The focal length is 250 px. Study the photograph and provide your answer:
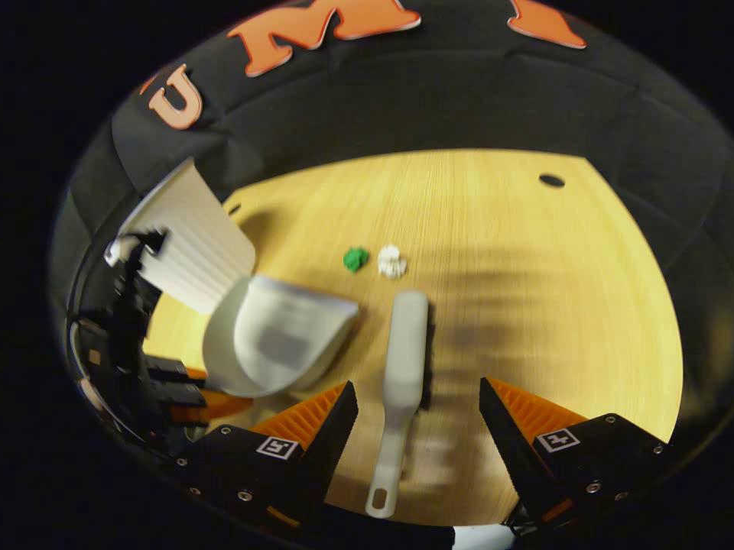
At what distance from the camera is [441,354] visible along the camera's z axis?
0.228 m

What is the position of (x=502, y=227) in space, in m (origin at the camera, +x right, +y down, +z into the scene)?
(0.189, -0.079, 0.301)

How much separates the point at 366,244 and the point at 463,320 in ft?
0.604

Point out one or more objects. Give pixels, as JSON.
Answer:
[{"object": "small grey broom", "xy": [403, 367]}, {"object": "bin", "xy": [185, 237]}]

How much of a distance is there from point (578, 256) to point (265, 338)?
1.418 feet

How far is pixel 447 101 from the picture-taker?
327 mm

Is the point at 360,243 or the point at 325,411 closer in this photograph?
the point at 325,411

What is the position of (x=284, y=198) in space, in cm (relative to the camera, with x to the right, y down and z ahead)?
(-20.3, -20.5, 53.4)

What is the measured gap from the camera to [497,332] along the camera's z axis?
0.222m

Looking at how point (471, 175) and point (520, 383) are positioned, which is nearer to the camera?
point (520, 383)

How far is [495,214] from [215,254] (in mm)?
437

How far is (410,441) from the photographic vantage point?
0.180 m

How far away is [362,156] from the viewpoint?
512mm

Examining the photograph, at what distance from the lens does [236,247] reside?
0.369 metres

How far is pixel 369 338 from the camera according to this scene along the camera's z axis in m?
0.262

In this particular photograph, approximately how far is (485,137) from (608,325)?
0.452 meters

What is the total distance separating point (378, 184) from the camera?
0.444 m

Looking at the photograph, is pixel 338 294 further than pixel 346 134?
No
